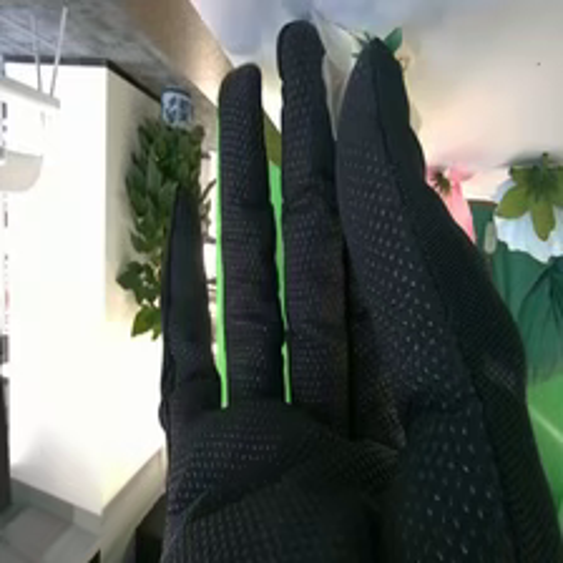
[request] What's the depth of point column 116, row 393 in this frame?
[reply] 2613 mm
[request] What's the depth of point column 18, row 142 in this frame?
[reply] 2189 mm
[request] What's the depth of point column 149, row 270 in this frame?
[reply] 2704 mm
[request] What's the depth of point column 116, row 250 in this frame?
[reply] 2481 mm
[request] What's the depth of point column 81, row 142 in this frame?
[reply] 2329 mm
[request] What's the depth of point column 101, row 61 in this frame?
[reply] 2226 mm
